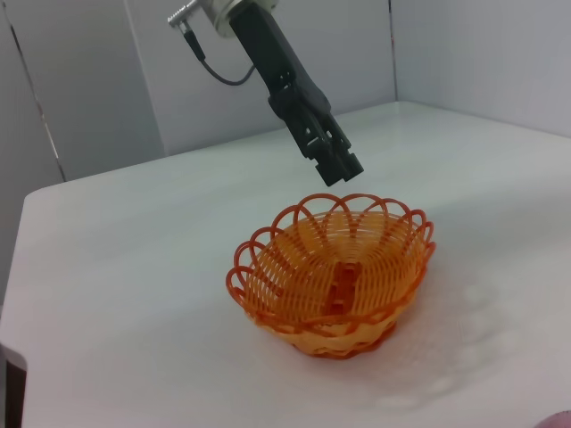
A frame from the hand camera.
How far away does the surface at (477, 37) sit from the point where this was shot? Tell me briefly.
Maybe 708 millimetres.

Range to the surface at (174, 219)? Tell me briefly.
Approximately 573 millimetres.

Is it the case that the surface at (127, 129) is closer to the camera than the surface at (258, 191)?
No

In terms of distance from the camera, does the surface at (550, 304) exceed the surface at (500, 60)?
No

